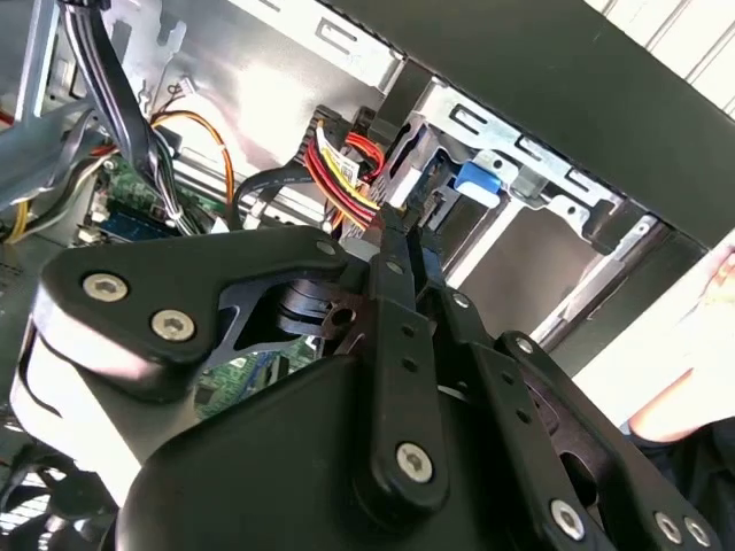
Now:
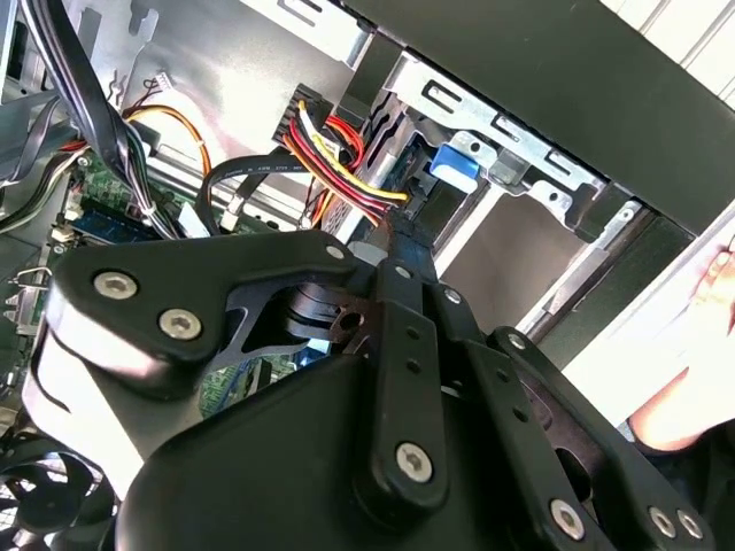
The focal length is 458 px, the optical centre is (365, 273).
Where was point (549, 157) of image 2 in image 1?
[569, 175]
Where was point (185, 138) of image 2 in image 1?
[207, 141]
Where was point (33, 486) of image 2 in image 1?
[63, 475]
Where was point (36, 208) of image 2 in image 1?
[63, 209]
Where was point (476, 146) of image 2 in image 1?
[498, 163]
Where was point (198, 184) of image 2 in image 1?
[220, 186]
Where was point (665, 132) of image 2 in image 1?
[681, 152]
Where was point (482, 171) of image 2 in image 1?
[504, 186]
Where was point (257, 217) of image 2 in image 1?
[276, 218]
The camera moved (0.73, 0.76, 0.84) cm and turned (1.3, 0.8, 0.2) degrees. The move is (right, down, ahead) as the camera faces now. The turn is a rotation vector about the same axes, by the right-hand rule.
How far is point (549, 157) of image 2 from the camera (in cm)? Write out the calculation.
Match in image 1: (569, 175)
Lens distortion: small
With the camera's turn undone = (569, 175) rotated by (-1.3, -0.8, -0.2) degrees = (560, 186)
Disparity in y = 186 - 157 = 29 px
Pixels from centre = 186 - 273 = -87 px
Depth = (focal length · move down - pixels from centre · move ahead) / disparity = (458 · 0.76 - (-87) · 0.84) / 29 = (348.08 - (-73.08)) / 29 = 421.16 / 29 = 14.5 cm
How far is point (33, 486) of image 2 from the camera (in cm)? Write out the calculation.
Match in image 1: (63, 475)
Lens distortion: small
With the camera's turn undone = (63, 475) rotated by (-1.3, -0.8, -0.2) degrees = (51, 491)
Disparity in x = 51 - 33 = 18 px
Pixels from centre = 51 - 365 = -314 px
Depth = (focal length · move right - pixels from centre · move ahead) / disparity = (458 · 0.73 - (-314) · 0.84) / 18 = (334.34 - (-263.76)) / 18 = 598.1 / 18 = 33.2 cm
